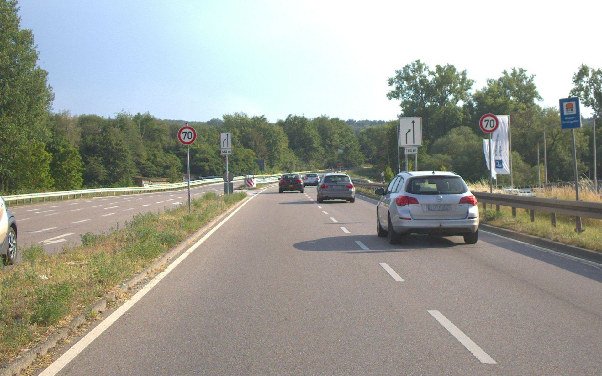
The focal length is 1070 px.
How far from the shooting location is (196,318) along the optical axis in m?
11.2

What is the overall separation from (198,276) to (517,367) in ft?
26.0

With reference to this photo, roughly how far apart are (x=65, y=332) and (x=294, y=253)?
34.6 feet

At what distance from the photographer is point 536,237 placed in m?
22.4

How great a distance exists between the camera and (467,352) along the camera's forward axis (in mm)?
8988

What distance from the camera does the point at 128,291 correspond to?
12.9 meters

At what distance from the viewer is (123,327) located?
10612 millimetres

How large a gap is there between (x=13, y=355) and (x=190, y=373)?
1.34m

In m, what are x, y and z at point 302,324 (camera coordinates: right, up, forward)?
(0.03, -1.40, 10.80)

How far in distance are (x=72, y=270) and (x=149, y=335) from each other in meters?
4.91

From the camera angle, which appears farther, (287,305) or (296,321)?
(287,305)

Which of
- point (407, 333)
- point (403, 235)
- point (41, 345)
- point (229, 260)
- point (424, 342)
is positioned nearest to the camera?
point (41, 345)

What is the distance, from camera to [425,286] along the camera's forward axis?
14257 millimetres

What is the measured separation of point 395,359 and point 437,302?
12.7ft

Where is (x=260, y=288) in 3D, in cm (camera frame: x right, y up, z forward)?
(-51, -137, 1419)

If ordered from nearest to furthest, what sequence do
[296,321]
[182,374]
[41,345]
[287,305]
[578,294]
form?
[182,374] < [41,345] < [296,321] < [287,305] < [578,294]

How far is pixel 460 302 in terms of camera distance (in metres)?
12.5

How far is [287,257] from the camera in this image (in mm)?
19164

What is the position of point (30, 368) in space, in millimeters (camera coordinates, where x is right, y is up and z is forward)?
(-1990, -1356, 7975)

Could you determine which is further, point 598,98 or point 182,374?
point 598,98

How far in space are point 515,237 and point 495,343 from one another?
1508 centimetres

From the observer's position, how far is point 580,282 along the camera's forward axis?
14516mm

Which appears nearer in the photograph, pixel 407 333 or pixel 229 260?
pixel 407 333
